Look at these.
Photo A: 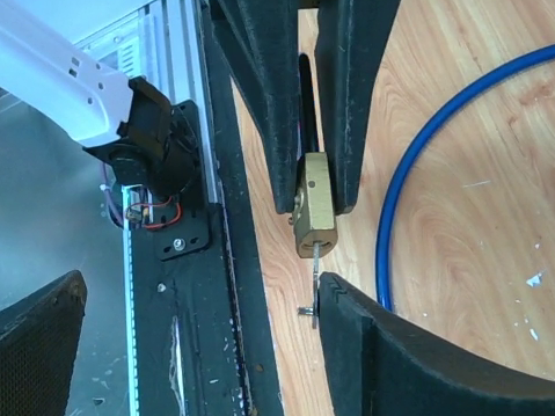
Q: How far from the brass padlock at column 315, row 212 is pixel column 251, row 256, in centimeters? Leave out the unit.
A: 37.5
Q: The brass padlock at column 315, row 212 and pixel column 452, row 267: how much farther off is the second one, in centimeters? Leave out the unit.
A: 28.8
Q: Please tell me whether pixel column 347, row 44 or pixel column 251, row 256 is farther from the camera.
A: pixel column 251, row 256
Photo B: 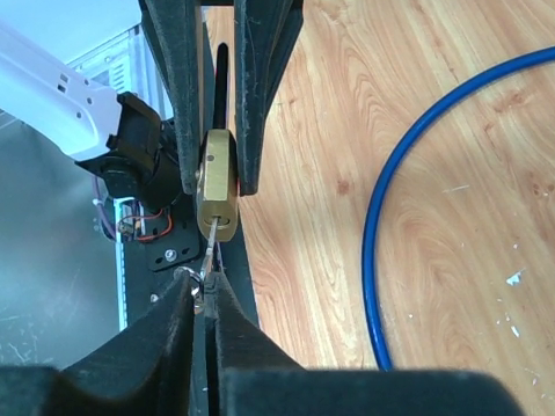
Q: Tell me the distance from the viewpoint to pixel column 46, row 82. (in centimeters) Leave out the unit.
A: 39.6
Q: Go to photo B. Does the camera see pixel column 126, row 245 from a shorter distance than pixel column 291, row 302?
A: No
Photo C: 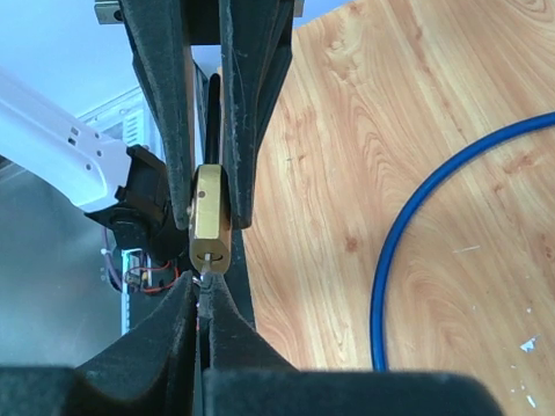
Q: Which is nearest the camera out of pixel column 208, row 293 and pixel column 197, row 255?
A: pixel column 208, row 293
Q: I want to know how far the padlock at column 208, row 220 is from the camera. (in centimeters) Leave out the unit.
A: 14.4
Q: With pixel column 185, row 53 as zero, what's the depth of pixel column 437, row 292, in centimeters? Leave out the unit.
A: 31.0
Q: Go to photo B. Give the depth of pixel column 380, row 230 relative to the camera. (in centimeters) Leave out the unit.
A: 48.3
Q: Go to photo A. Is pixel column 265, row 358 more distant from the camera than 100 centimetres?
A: No
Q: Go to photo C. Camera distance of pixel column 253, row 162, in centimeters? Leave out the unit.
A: 15.2
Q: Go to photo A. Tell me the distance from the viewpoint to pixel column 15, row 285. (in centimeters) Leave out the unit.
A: 63.1
